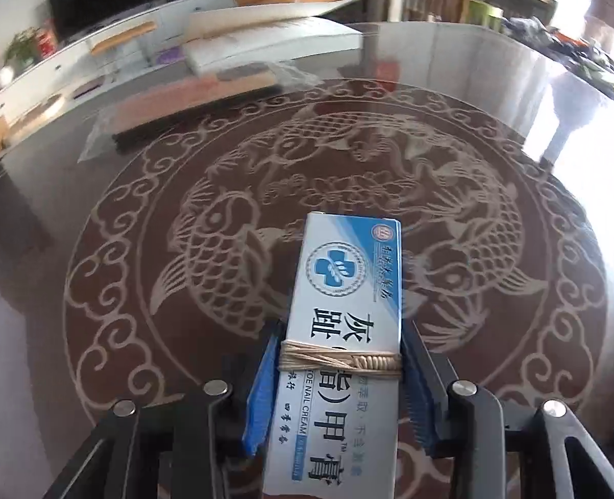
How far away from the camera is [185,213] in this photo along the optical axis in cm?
17.6

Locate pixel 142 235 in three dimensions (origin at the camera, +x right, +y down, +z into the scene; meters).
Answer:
(-0.097, -0.008, 0.168)

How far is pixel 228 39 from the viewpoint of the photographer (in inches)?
12.31

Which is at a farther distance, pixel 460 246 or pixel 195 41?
pixel 195 41

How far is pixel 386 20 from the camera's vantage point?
6.070 ft

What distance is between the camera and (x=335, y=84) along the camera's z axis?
0.884 feet

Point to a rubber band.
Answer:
(338, 357)

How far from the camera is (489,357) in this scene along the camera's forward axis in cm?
11.8

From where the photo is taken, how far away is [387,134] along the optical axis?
217 mm

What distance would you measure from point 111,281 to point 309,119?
181 millimetres

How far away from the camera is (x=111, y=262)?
157mm

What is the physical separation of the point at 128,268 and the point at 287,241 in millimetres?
90

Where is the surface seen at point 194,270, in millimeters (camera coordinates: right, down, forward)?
(-57, 10, 152)

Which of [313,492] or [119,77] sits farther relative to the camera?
[119,77]

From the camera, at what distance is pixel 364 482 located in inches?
2.89

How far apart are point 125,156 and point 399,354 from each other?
0.241 meters

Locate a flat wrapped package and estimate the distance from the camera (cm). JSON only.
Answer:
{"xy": [190, 110], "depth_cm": 23.8}

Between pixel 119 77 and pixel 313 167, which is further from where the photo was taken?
pixel 119 77

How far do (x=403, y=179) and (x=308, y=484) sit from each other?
6.71 inches

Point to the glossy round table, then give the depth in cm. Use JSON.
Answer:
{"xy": [150, 283], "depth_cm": 14.8}
